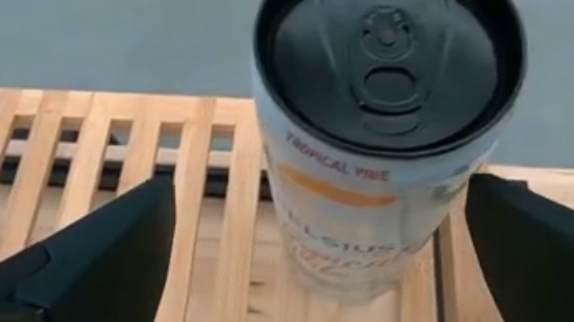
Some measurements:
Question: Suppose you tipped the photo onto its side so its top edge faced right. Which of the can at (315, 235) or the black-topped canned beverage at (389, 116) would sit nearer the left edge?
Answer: the can

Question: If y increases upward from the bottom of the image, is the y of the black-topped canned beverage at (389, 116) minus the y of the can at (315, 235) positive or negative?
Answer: positive

